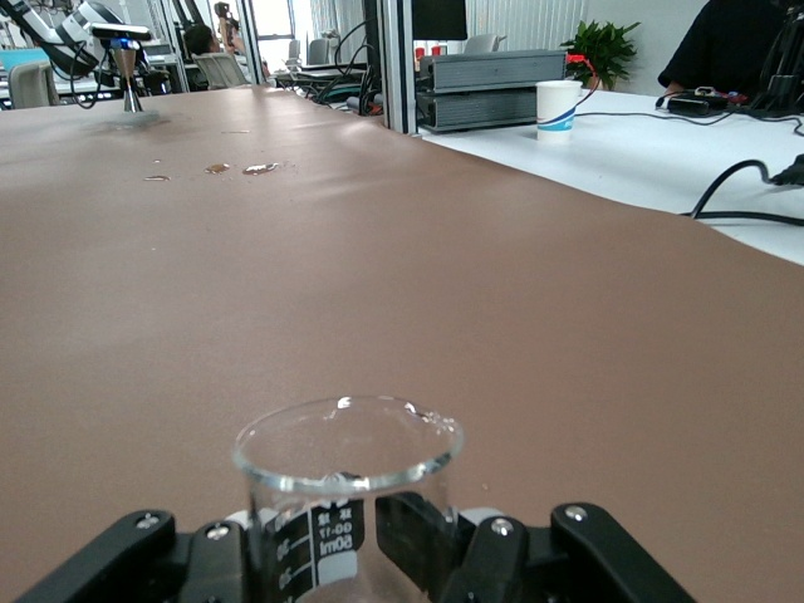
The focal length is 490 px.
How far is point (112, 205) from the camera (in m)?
0.549
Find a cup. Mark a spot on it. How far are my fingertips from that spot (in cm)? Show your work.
Where the fingertips would meet: at (372, 480), depth ≈ 16.4 cm
Cup: at (356, 520), depth ≈ 10.4 cm
Forward = object depth − fingertip depth = 10.4 − 16.4 = -6.0 cm
Right of the fingertips ≈ 0.0 cm
Down from the fingertips ≈ -1.3 cm
Total distance = √(forward² + right² + down²) = √((-6.0)² + 0.0² + (-1.3)²) = 6.1 cm
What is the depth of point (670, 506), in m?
0.181
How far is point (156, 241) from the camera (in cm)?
44.4
